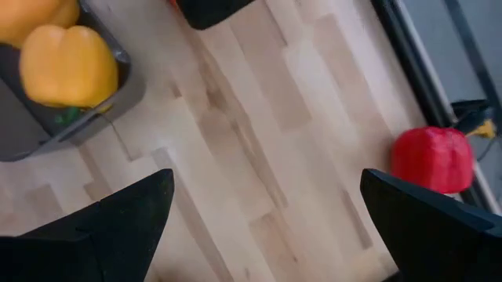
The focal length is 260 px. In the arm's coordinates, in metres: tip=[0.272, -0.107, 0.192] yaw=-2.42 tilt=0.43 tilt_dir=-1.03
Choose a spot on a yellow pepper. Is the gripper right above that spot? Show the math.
Yellow pepper: pixel (69, 66)
Where the gripper would land: (245, 166)
Offset right in the image: about -0.158 m
Offset up in the image: about 0.090 m
Image right, in the arm's axes = (cos(yaw), sin(yaw)) = (cos(-2.42), sin(-2.42)) = (-0.751, -0.661)
Image up, in the arm's axes = (-sin(yaw), cos(yaw)) = (0.661, -0.751)
Move = offset right * image right + offset up * image up = -0.158 * (-0.751, -0.661) + 0.090 * (0.661, -0.751) = (0.178, 0.037) m
Goal = tip + move = (0.272, -0.107) + (0.178, 0.037) = (0.450, -0.070) m
Distance to move = sqrt(0.178^2 + 0.037^2) = 0.182 m
Lined up (within 0.02 m)? 0.182 >= 0.02, so no
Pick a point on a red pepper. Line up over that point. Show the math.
Red pepper: pixel (433, 159)
Where the gripper would land: (245, 166)
Offset right in the image: about 0.199 m
Offset up in the image: about 0.008 m
Image right, in the arm's axes = (cos(yaw), sin(yaw)) = (cos(-2.42), sin(-2.42)) = (-0.751, -0.661)
Image up, in the arm's axes = (-sin(yaw), cos(yaw)) = (0.661, -0.751)
Move = offset right * image right + offset up * image up = 0.199 * (-0.751, -0.661) + 0.008 * (0.661, -0.751) = (-0.144, -0.138) m
Goal = tip + move = (0.272, -0.107) + (-0.144, -0.138) = (0.128, -0.245) m
Distance to move = sqrt((-0.144)^2 + (-0.138)^2) = 0.199 m
Already lined up (within 0.02 m)? 0.199 >= 0.02, so no
